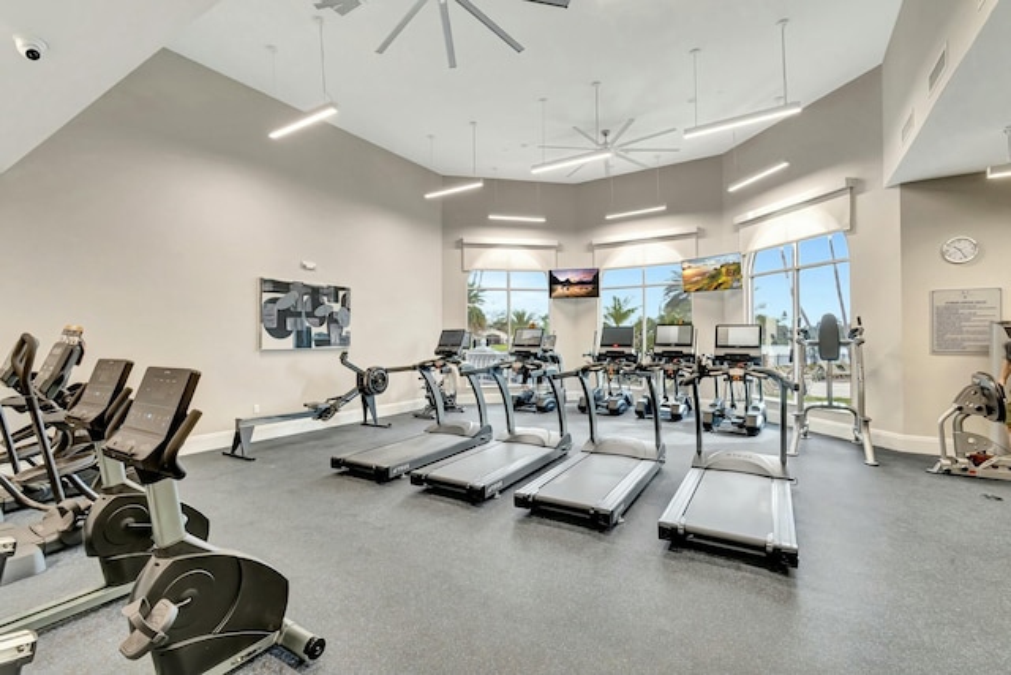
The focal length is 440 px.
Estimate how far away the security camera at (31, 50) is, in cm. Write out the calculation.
Opposite edges: (12, 39), (46, 49)
Actual size ≈ 21.1 cm
Size in the image = √((46 - 12)² + (49 - 39)²) = 35 px
Depth = focal length · actual size / size in the image = 440 · 21.1 / 35 = 265.3 cm
